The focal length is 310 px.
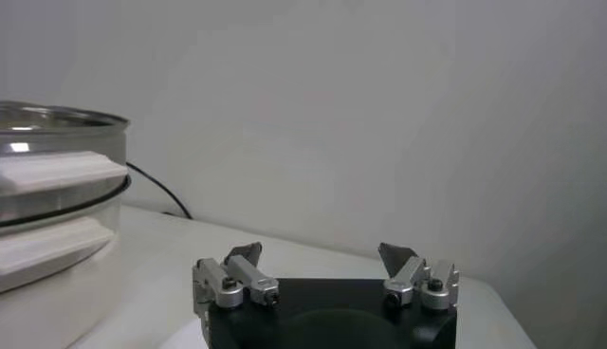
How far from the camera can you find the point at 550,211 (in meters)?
0.52

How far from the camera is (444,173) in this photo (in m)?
0.55

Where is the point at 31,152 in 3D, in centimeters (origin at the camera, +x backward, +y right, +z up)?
(-23.4, -20.9, 1.8)

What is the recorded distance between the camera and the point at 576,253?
20.82 inches

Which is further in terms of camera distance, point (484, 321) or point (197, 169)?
point (197, 169)

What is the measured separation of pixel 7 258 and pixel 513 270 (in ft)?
2.24

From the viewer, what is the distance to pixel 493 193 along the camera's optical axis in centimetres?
53.8

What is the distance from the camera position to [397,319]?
5.36 inches

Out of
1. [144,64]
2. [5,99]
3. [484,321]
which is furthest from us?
[5,99]

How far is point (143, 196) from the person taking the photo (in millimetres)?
694

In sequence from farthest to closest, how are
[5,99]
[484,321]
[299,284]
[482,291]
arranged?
[5,99], [482,291], [484,321], [299,284]

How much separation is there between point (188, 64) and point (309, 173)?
324 millimetres

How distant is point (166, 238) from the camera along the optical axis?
1.865 feet

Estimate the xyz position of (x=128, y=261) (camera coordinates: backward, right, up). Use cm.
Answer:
(-47.9, -27.8, -13.3)

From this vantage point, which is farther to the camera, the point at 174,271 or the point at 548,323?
the point at 548,323

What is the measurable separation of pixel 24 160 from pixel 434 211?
1.840ft

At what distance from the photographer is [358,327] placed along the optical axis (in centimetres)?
12.7

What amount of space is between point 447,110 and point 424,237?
0.23 metres

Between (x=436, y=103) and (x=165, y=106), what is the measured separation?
53.0 cm

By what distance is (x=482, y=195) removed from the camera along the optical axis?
54.3cm

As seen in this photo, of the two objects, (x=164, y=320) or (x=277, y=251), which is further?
(x=277, y=251)

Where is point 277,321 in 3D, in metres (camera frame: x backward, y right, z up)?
(-0.131, -0.013, -0.062)

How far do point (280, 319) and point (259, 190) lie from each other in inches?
19.89
